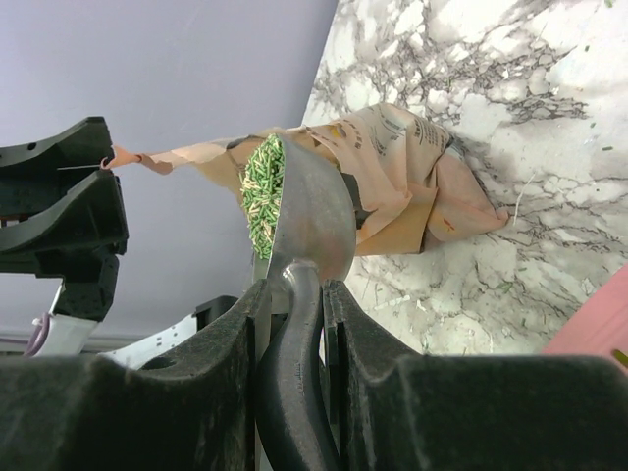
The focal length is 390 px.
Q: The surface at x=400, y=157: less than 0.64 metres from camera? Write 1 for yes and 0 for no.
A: 1
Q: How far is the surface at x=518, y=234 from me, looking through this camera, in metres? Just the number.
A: 0.296
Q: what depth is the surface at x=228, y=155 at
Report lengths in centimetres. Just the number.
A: 28.8
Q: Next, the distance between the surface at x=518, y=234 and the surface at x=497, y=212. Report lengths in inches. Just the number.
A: 0.9
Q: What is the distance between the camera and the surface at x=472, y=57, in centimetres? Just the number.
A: 36.9
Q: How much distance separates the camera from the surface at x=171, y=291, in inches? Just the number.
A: 34.2
